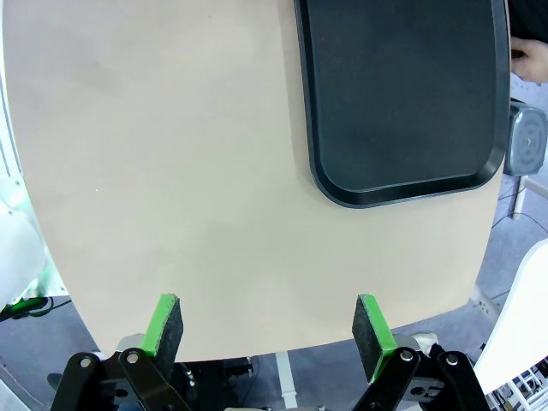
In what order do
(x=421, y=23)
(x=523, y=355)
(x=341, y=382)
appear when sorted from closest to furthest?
(x=421, y=23) < (x=523, y=355) < (x=341, y=382)

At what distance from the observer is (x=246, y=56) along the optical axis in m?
0.25

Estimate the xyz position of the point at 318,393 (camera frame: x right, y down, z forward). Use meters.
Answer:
(0.304, 1.249, 1.881)

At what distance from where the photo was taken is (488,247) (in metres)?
1.53

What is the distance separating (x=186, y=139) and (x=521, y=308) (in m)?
0.73

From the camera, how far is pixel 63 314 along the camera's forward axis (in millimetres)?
1399

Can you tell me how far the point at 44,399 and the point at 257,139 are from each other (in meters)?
3.01

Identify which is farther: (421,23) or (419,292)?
(419,292)

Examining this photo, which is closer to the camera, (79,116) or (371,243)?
(79,116)

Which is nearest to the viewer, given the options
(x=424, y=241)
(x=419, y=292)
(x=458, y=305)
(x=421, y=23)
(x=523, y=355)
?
(x=421, y=23)

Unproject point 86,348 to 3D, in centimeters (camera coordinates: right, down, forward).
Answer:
(-115.0, 82.1, 151.2)

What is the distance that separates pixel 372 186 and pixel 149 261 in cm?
26.2

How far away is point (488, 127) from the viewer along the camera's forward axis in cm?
30.8

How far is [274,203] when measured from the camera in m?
0.32

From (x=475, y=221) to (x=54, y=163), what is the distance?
0.53m

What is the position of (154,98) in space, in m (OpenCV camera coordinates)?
(-0.112, -0.107, 0.258)

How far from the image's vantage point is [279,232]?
33.4cm

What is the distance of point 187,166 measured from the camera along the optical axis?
0.29 m

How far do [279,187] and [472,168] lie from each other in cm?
24.4

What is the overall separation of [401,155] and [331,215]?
0.331 feet

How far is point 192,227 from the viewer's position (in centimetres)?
31.8

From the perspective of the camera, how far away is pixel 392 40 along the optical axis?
25.7 cm

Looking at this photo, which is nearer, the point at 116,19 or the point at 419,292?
the point at 116,19
